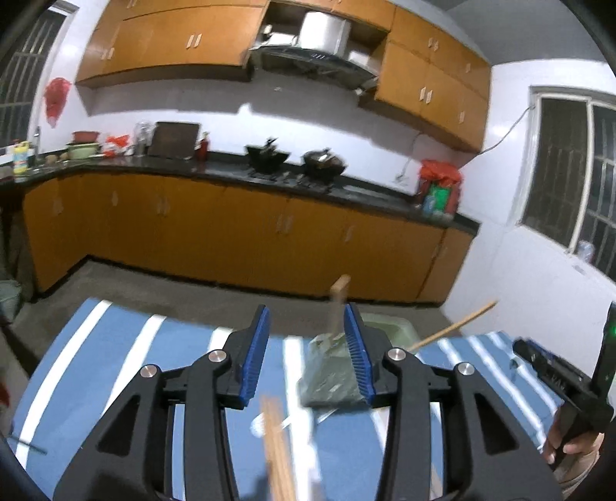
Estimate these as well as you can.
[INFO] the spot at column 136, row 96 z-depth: 1.32 m.
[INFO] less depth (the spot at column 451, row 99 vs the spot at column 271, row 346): The spot at column 271, row 346.
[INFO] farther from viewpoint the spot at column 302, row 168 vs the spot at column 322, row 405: The spot at column 302, row 168.
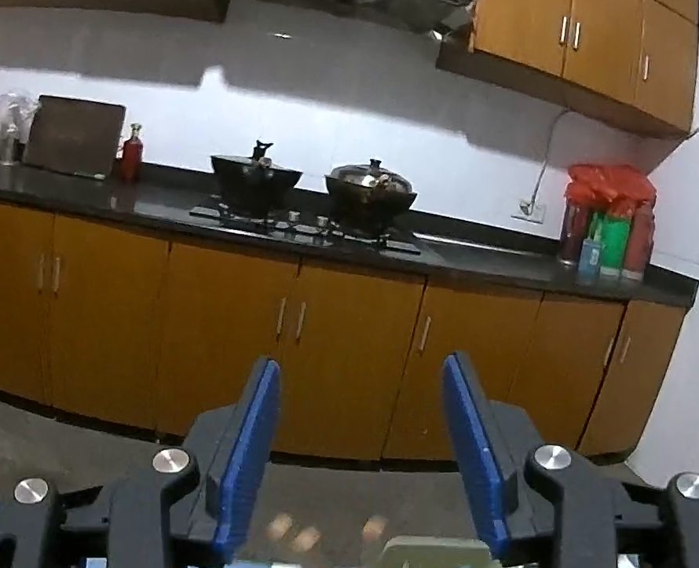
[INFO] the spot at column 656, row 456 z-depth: 1.66 m.
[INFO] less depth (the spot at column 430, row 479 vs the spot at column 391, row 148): The spot at column 430, row 479.
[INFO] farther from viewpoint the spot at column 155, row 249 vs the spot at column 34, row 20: The spot at column 34, row 20.
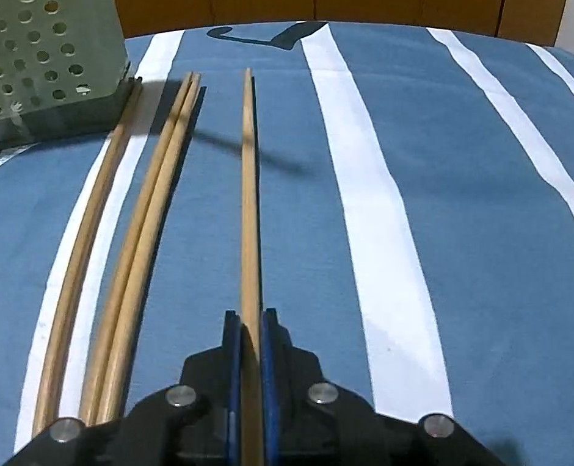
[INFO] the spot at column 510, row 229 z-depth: 0.16 m.
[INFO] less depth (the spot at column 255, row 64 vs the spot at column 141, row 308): The spot at column 141, row 308.
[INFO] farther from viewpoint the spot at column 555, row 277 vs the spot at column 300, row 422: The spot at column 555, row 277.
